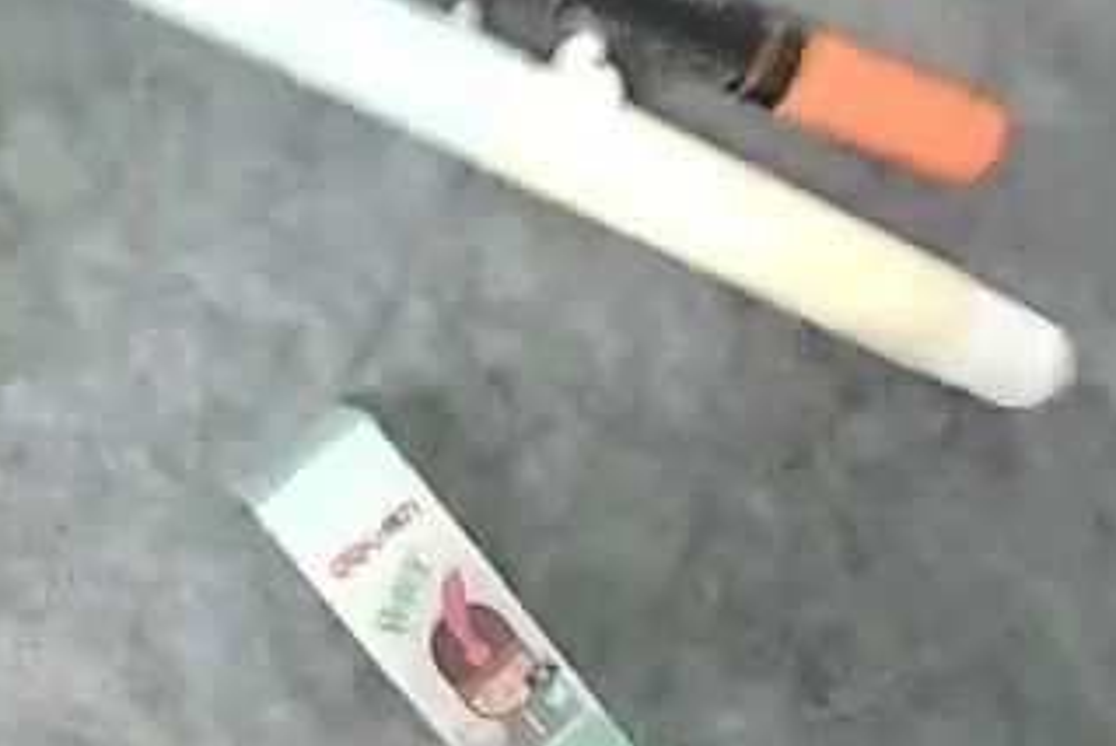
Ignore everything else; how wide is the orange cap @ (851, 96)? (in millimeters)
Approx. 10 mm
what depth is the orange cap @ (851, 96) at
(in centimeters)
Approx. 18.0 cm
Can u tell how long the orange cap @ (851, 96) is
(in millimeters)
Approx. 26 mm
